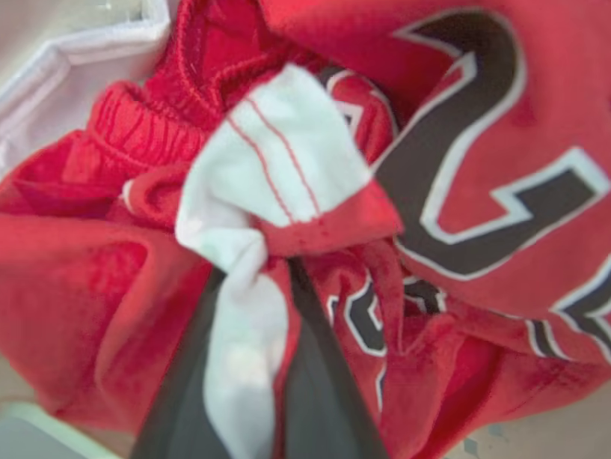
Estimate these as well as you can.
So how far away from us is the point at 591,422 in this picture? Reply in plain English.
0.15m, roughly.

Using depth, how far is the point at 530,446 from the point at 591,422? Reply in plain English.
That's roughly 0.02m.

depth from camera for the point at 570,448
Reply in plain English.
About 0.15m.

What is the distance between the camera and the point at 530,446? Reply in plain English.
Looks like 0.16m.

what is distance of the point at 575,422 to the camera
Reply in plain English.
Estimated at 0.15m.

